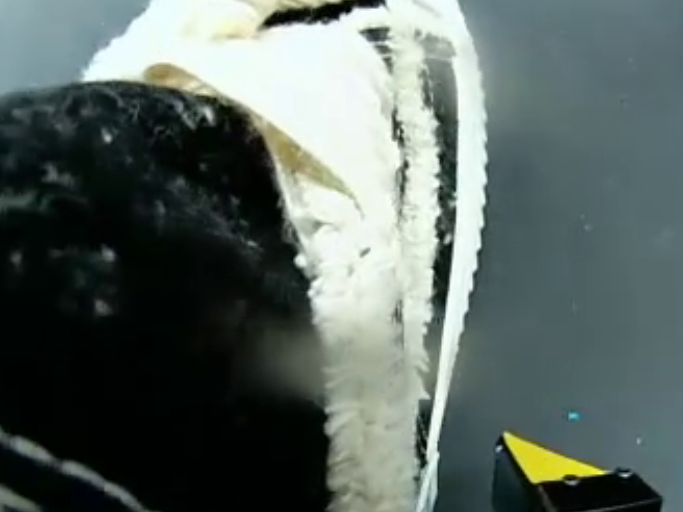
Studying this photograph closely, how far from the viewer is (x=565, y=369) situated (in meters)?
0.13

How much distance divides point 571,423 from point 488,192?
3.31 inches

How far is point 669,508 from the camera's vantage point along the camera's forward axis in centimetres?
11.9

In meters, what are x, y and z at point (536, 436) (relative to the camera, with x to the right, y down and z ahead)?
(0.065, 0.061, 0.129)

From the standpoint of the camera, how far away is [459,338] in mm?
132

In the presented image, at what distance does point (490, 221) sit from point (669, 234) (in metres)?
0.07

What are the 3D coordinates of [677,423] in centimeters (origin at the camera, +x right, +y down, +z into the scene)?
(12.4, 6.2, 12.0)

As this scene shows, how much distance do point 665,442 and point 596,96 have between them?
132 mm

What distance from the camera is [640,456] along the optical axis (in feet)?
0.40

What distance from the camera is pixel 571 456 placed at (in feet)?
0.42

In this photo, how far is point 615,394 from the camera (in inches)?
4.93

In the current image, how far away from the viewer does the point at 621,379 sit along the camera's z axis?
12.5cm

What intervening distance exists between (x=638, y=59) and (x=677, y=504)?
0.18m

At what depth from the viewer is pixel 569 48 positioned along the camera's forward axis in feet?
0.42

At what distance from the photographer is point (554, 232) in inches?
5.08

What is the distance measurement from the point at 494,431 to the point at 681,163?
11.9 centimetres

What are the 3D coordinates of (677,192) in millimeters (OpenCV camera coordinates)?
(117, -25, 122)

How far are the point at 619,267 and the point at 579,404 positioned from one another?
49mm
